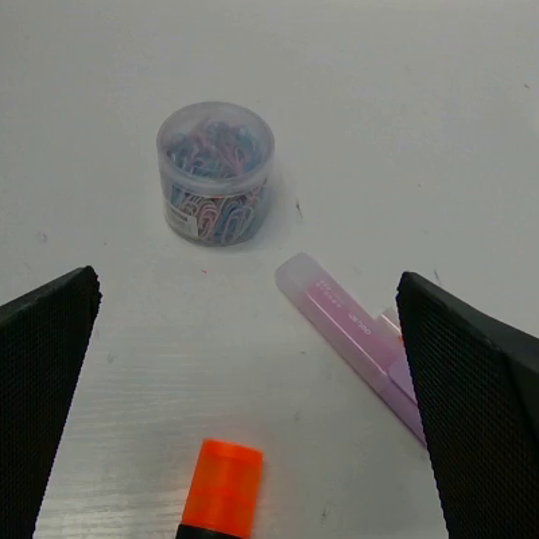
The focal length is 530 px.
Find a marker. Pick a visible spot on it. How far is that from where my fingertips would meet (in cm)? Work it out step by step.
Where the fingertips would meet: pixel (243, 281), depth ≈ 14.9 cm
Marker: pixel (225, 485), depth ≈ 19.9 cm
Ahead = object depth − fingertip depth = 19.9 − 14.9 = 5.0 cm
Right of the fingertips ≈ -0.9 cm
Down from the fingertips ≈ 8.4 cm
Straight-line distance = √(ahead² + right² + down²) = √(5.0² + (-0.9)² + 8.4²) = 9.8 cm
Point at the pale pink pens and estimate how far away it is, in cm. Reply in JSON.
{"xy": [355, 344], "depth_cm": 24.6}
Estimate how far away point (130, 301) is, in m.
0.26
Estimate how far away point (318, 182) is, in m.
0.32
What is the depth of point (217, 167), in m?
0.26
